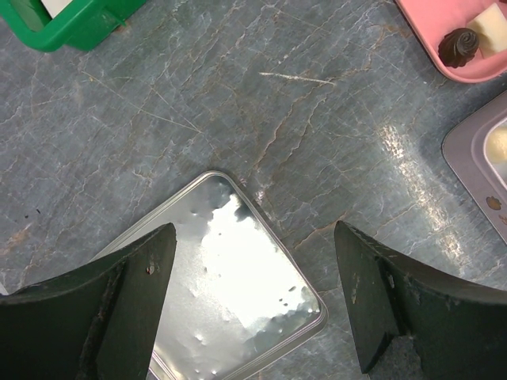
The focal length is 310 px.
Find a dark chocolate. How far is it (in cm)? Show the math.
Location: (458, 47)
Opposite edges: (446, 35), (471, 59)
Apparent span = √((471 - 446)² + (59 - 35)²) = 35 px
Physical span ≈ 2.8 cm
Depth = focal length · physical span / apparent span = 310 · 2.8 / 35 = 24.8 cm
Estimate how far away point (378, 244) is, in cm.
11.2
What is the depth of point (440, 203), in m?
0.276
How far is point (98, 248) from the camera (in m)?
0.314
